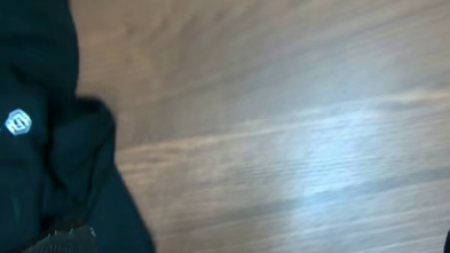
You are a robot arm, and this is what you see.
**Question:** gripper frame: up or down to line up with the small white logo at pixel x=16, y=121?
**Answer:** down

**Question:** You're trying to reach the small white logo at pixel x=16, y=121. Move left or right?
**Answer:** left

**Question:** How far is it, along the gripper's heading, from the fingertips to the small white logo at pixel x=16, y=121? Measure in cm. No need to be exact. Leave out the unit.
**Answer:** 19

